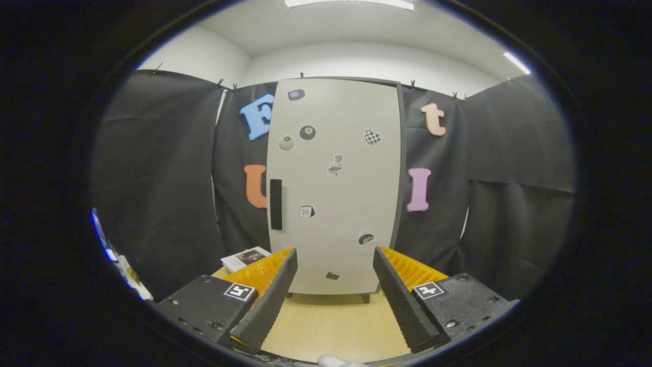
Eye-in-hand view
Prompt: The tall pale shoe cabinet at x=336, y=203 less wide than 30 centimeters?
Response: No

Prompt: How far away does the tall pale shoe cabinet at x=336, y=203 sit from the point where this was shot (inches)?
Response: Roughly 17.9 inches

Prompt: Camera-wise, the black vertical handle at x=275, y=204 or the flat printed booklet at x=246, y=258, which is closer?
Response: The black vertical handle

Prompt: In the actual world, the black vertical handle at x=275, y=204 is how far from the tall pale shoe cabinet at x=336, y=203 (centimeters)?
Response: Roughly 17.0 centimeters

